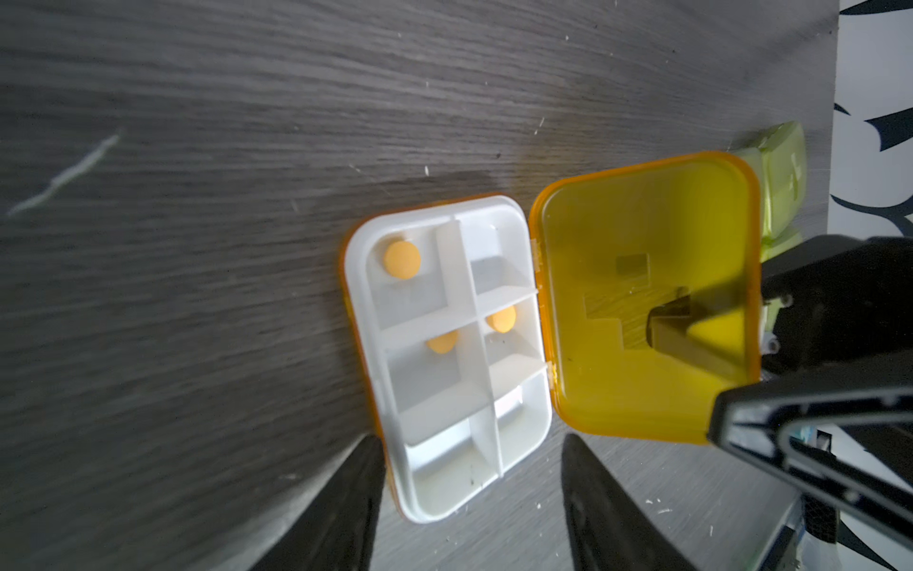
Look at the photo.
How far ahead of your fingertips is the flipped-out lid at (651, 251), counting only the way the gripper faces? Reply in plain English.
Along where the gripper points, the separation between its tips and the flipped-out lid at (651, 251) is 3.5 cm.
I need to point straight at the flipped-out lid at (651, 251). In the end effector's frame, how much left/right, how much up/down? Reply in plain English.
The sideways and vertical offset from the gripper's axis to the flipped-out lid at (651, 251) is 6.2 cm to the right and 4.7 cm up.
